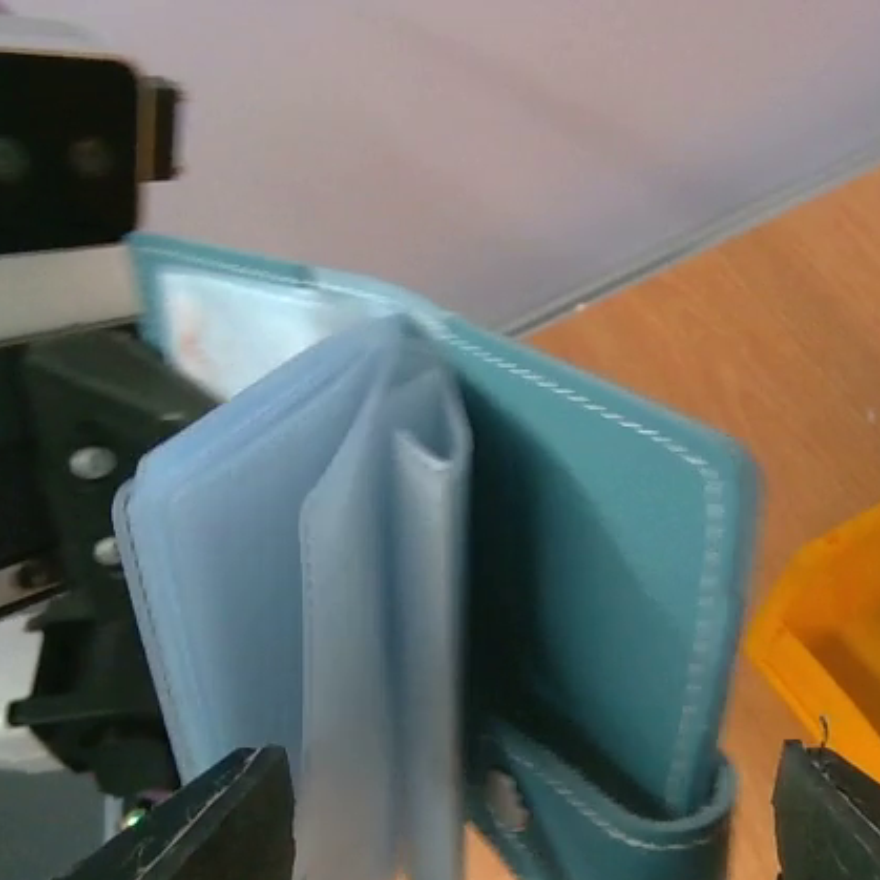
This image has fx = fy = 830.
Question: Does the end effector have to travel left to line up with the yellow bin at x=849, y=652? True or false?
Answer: false

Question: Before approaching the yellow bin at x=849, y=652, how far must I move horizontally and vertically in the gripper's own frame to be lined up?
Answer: 6.3 inches to the right; 7.1 inches down

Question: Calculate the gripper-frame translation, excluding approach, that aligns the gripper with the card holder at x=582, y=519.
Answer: 0.3 inches to the right; 0.9 inches up

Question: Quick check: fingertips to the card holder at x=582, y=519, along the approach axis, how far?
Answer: 1.0 inches

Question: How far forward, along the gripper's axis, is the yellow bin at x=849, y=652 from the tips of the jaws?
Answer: 10.8 inches

